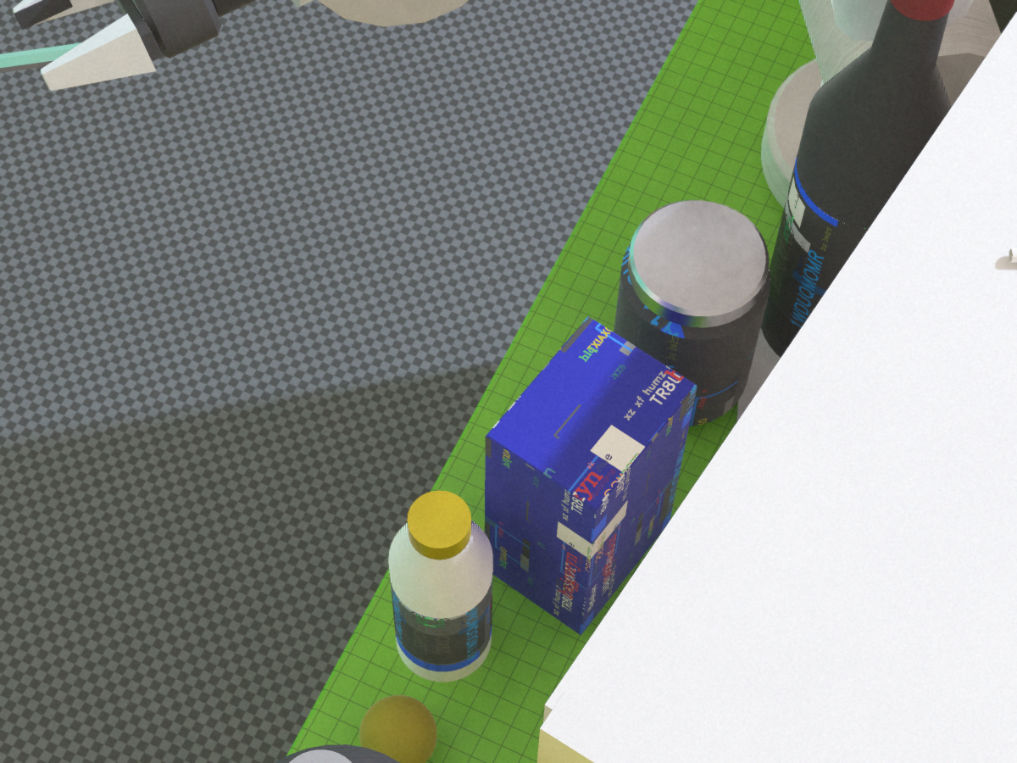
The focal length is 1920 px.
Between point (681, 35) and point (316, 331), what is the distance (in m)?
0.786

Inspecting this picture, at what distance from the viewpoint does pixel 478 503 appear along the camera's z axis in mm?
1069

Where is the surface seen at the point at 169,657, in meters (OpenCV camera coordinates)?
(-0.311, 0.253, 1.765)

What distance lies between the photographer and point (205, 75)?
2.099 meters

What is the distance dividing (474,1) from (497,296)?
1.284ft

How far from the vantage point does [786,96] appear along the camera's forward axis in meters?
1.169

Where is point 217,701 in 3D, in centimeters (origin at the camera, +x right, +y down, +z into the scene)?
(-26.4, 29.0, 174.5)

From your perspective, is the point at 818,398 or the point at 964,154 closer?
the point at 818,398

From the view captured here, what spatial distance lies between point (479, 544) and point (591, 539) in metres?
0.054

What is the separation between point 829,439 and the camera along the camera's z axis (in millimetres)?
754

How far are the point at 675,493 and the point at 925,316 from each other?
313mm

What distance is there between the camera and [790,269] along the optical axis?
1047 millimetres

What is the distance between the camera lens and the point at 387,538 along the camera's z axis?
1.827 m

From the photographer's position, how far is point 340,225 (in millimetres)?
2004

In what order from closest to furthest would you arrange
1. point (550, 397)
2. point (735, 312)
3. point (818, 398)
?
point (818, 398) < point (550, 397) < point (735, 312)

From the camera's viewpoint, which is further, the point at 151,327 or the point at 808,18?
the point at 151,327

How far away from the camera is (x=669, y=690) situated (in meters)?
0.702

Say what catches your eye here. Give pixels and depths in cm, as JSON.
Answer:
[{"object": "box", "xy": [585, 472], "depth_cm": 90.6}, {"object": "jar", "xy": [697, 297], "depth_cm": 99.1}]
